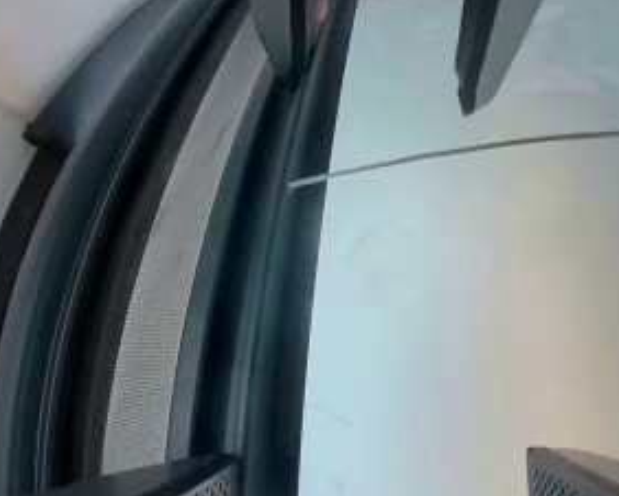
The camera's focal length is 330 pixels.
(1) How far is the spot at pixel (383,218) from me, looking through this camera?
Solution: about 19.2 cm
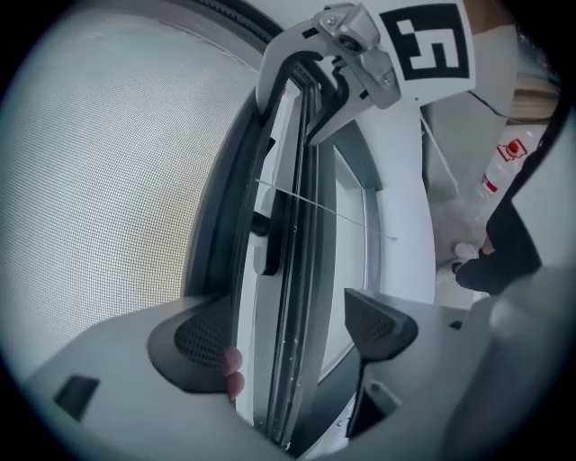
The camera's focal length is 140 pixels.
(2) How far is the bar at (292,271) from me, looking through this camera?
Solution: about 15.5 cm
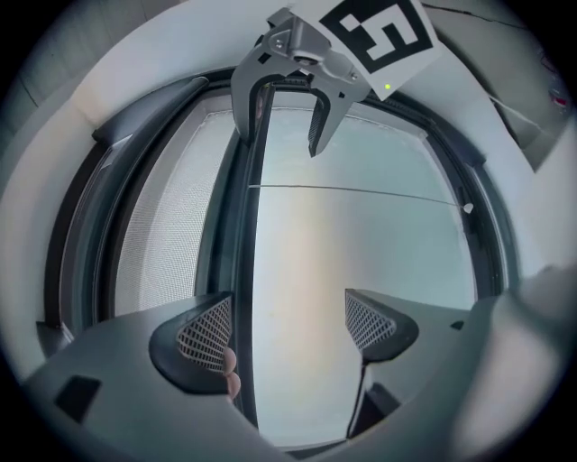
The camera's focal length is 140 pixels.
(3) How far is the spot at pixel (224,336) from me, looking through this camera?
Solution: about 6.8 cm
